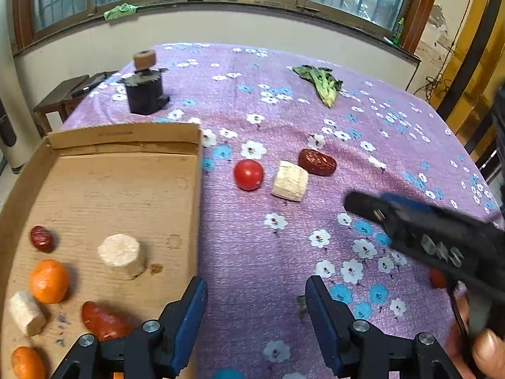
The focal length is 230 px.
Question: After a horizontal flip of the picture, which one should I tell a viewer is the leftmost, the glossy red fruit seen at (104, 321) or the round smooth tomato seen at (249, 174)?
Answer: The round smooth tomato

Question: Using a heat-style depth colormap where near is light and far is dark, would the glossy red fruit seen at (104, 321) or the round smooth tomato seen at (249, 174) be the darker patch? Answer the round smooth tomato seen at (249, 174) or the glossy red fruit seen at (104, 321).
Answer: The round smooth tomato

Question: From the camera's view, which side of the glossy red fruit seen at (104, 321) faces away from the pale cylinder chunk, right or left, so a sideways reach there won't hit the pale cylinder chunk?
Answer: Left

